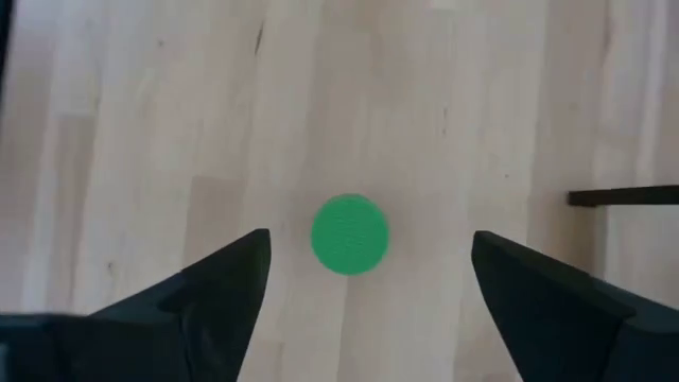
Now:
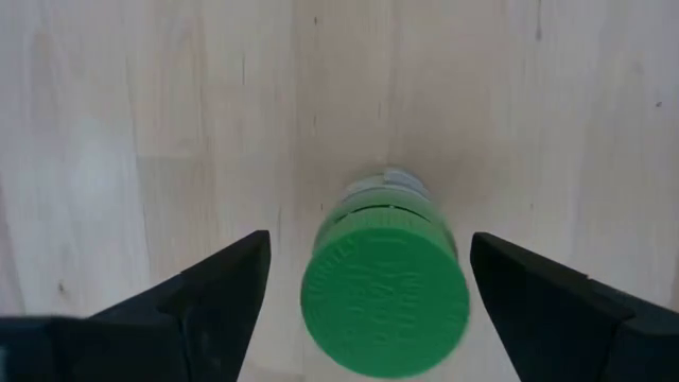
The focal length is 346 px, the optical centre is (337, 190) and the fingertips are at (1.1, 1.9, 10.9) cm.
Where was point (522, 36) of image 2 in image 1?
[435, 131]
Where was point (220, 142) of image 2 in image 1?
[251, 172]
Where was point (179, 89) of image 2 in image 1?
[232, 138]
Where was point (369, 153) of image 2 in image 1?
[343, 187]
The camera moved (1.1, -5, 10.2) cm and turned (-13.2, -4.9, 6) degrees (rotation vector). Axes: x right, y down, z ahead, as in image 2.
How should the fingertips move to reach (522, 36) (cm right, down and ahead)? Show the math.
Match in image 1: (435, 131)
Lens distortion: small
With the camera's turn undone = (435, 131) rotated by (13.2, 4.9, -6) degrees = (465, 28)
Disparity in x = 465 − 522 = -57 px
Pixels from centre = 465 − 337 = 128 px
Depth = (focal length × move right − pixels from centre × move ahead) / disparity = (346 × 1.1 − 128 × 10.2) / (-57) = (380.6 − 1305.6) / (-57) = -925 / (-57) = 16.2 cm
Right of the camera = (x − centre x) × depth / focal length = (522 − 337) × 16.2 / 346 = 8.7 cm
Down from the camera = (y − centre y) × depth / focal length = (36 − 190) × 16.2 / 346 = -7.2 cm
Offset = (right, down, depth) − fingertips = (8.7, -7.2, 16.2) − (1.1, 1.9, 10.9) = (7.6, -9.1, 5.3) cm
Between the fingers? no
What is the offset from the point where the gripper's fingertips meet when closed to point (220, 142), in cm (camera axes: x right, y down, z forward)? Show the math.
Match in image 1: (251, 172)
Lens distortion: small
With the camera's turn undone = (251, 172) rotated by (13.2, 4.9, -6) degrees = (274, 99)
Disparity in x = 274 − 220 = 54 px
Pixels from centre = 274 − 337 = -63 px
Depth = (focal length × move right − pixels from centre × move ahead) / disparity = (346 × 1.1 − (-63) × 10.2) / 54 = (380.6 − (-642.6)) / 54 = 1023.2 / 54 = 18.9 cm
Right of the camera = (x − centre x) × depth / focal length = (220 − 337) × 18.9 / 346 = -6.4 cm
Down from the camera = (y − centre y) × depth / focal length = (142 − 190) × 18.9 / 346 = -2.6 cm
Offset = (right, down, depth) − fingertips = (-6.4, -2.6, 18.9) − (1.1, 1.9, 10.9) = (-7.5, -4.5, 8.0) cm
Between the fingers? no
